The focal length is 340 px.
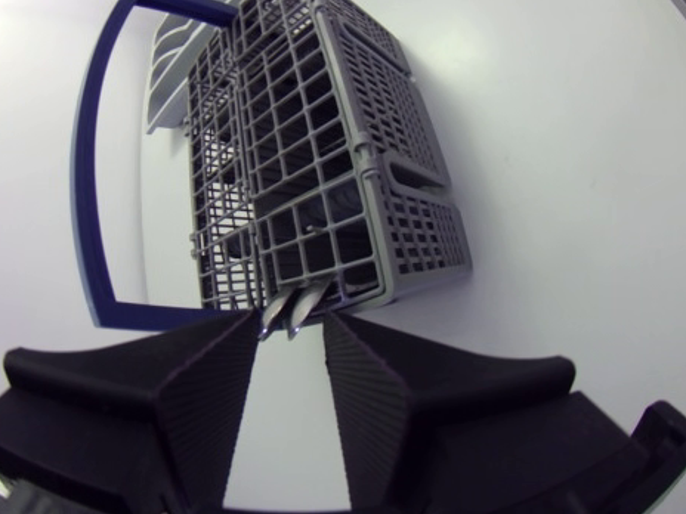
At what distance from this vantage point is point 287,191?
0.544ft

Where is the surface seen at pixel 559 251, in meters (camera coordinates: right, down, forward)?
(0.138, 0.000, 0.181)

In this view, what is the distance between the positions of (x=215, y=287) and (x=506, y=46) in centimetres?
26.6

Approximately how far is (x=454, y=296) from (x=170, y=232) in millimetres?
486

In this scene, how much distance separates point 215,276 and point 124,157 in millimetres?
670

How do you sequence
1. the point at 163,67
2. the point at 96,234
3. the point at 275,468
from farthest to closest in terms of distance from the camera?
the point at 163,67
the point at 275,468
the point at 96,234

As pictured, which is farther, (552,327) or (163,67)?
(163,67)

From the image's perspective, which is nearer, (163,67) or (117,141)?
(163,67)

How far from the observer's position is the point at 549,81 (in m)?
0.174

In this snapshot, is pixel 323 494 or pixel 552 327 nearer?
pixel 552 327

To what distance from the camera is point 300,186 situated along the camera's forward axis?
6.49 inches

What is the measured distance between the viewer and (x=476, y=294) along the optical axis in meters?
0.217

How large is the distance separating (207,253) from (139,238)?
1.839ft

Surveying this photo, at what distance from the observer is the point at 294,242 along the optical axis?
0.157m

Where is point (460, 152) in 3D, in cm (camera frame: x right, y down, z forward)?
(8.6, -7.2, 22.2)

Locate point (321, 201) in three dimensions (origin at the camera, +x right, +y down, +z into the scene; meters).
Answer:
(-0.009, -0.024, 0.146)

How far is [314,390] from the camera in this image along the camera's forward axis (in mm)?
312

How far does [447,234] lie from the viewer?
7.27 inches

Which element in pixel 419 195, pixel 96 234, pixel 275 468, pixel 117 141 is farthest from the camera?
pixel 117 141

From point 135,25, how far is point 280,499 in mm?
1256

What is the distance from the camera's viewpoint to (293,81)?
0.164 metres

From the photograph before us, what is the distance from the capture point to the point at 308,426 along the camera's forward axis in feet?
1.039

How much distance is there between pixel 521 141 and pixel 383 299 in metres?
0.155
